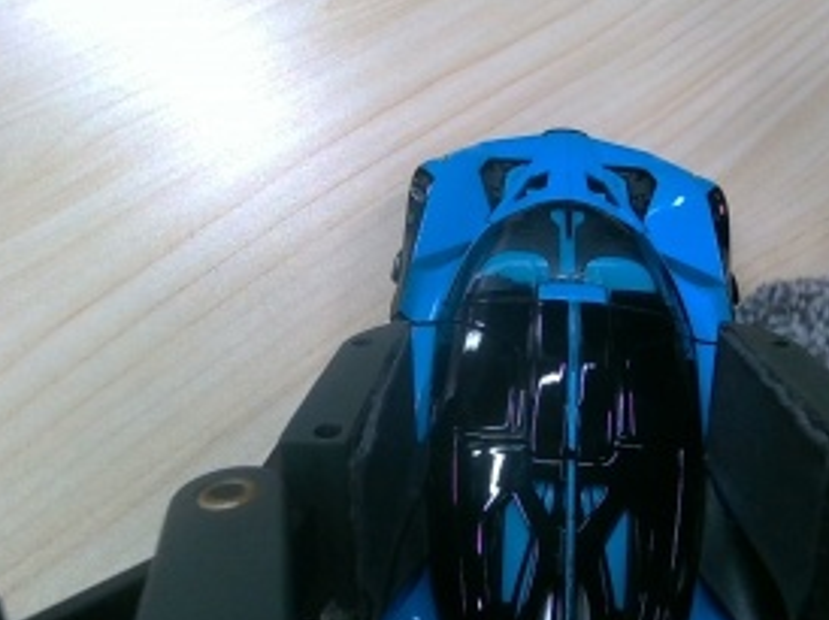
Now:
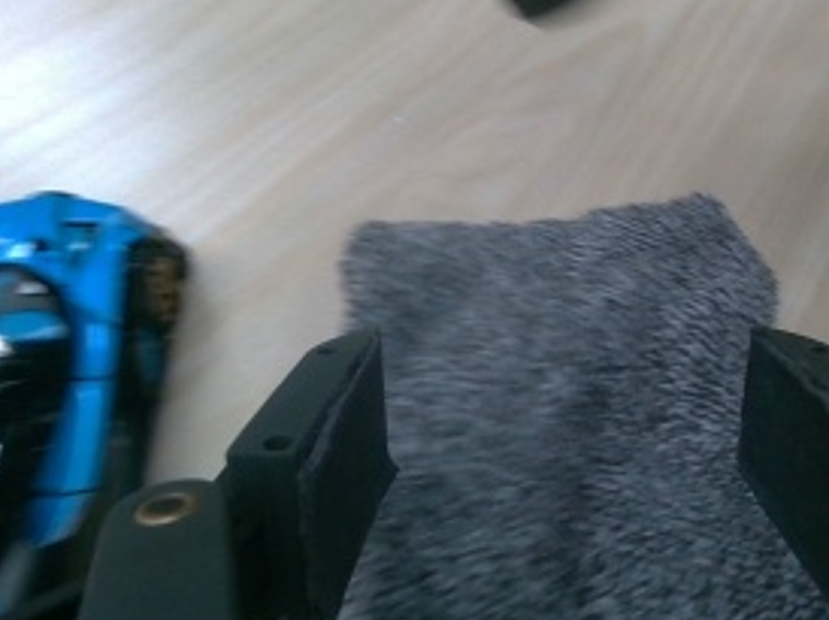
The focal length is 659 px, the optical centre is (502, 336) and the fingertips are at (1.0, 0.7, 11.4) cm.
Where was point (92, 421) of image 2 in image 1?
[716, 390]
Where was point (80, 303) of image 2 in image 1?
[662, 255]
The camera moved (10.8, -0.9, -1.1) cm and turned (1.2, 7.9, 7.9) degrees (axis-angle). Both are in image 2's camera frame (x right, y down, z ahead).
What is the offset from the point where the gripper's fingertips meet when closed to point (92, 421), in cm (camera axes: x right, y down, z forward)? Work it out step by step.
Match in image 1: (716, 390)
Lens distortion: small
Without the rotation = (716, 390) rotated by (-1.2, -7.9, -7.9) degrees = (626, 379)
Shift in x = 626 - 92 = 534 px
Pixels from centre = 626 - 502 = 124 px
Depth = (focal length * move right - pixels from centre * move ahead) / shift = (659 * 10.8 - 124 * (-1.1)) / 534 = (7117.2 - (-136.4)) / 534 = 7253.6 / 534 = 13.6 cm
Right of the camera = (x - centre x) * depth / focal length = (92 - 502) * 13.6 / 659 = -8.5 cm
Down from the camera = (y - centre y) * depth / focal length = (421 - 336) * 13.6 / 659 = 1.8 cm
Offset = (right, down, depth) - fingertips = (-8.5, 1.8, 13.6) - (1.0, 0.7, 11.4) = (-9.5, 1.1, 2.2) cm
Is that point where the fingertips would close? no
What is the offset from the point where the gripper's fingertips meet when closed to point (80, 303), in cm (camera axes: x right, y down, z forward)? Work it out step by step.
Match in image 1: (662, 255)
Lens distortion: small
Without the rotation = (662, 255) rotated by (-1.2, -7.9, -7.9) degrees = (557, 256)
Shift in x = 557 - 80 = 477 px
Pixels from centre = 557 - 502 = 55 px
Depth = (focal length * move right - pixels from centre * move ahead) / shift = (659 * 10.8 - 55 * (-1.1)) / 477 = (7117.2 - (-60.5)) / 477 = 7177.7 / 477 = 15.0 cm
Right of the camera = (x - centre x) * depth / focal length = (80 - 502) * 15.0 / 659 = -9.6 cm
Down from the camera = (y - centre y) * depth / focal length = (303 - 336) * 15.0 / 659 = -0.8 cm
Offset = (right, down, depth) - fingertips = (-9.6, -0.8, 15.0) - (1.0, 0.7, 11.4) = (-10.6, -1.5, 3.6) cm
Is that point where the fingertips would close? no
